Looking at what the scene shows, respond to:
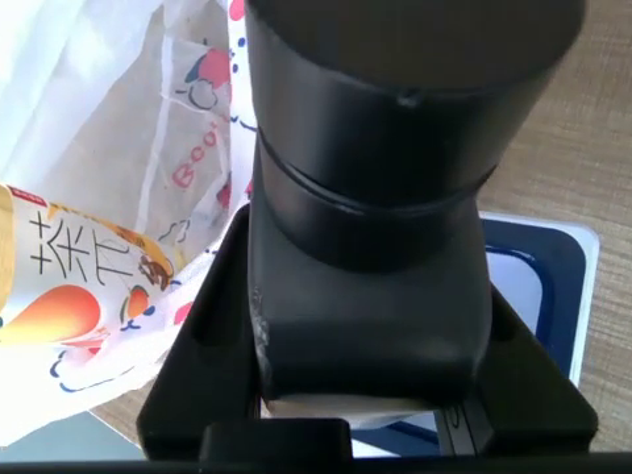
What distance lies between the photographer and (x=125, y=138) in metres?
0.305

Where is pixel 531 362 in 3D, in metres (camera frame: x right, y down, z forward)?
(0.040, 0.023, 0.081)

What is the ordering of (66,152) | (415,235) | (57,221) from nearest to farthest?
1. (415,235)
2. (57,221)
3. (66,152)

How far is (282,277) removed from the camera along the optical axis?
0.070 m

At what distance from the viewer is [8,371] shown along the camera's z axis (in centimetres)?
18.7

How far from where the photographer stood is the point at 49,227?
0.573ft

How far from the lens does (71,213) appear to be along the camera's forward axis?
193 mm

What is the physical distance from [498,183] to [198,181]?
186mm

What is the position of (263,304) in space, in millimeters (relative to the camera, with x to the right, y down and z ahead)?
(-8, 11, 69)

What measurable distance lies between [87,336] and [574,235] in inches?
8.11

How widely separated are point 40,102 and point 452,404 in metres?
0.287

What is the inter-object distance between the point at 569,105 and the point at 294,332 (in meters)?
0.223

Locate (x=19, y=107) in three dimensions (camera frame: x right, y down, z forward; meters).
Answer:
(-0.179, -0.078, 0.247)

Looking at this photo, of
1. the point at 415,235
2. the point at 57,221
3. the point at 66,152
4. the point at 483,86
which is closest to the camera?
the point at 483,86

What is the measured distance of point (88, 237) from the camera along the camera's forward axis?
195 millimetres

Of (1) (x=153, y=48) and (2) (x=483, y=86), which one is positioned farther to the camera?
(1) (x=153, y=48)

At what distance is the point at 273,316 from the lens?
0.224 ft

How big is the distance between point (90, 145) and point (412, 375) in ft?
0.964

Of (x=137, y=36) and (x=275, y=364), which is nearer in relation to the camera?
(x=275, y=364)

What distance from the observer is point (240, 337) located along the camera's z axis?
8.3 cm

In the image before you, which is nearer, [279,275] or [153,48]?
[279,275]

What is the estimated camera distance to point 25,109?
0.822 feet
